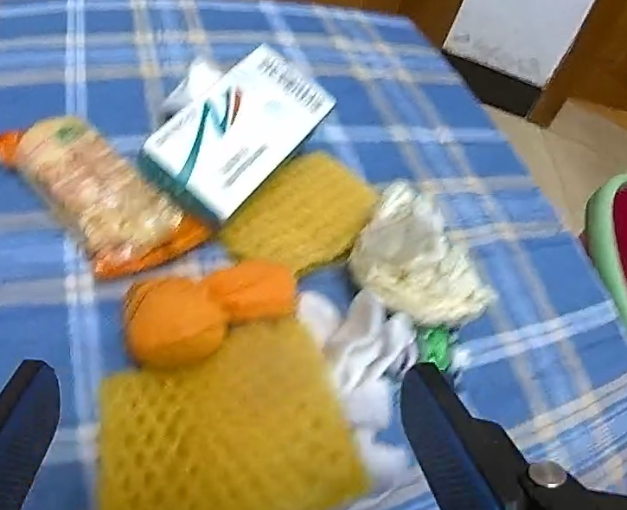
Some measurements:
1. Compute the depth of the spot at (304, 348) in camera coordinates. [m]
approx. 0.169 meters
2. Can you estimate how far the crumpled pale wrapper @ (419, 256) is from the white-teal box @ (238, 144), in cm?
approx. 9.1 centimeters
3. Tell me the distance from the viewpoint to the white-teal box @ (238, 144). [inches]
approx. 9.0 inches
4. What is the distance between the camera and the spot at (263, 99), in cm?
approx. 24.0 centimeters
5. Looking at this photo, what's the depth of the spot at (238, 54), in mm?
approx. 335 millimeters
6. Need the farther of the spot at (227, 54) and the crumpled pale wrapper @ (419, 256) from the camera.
the spot at (227, 54)
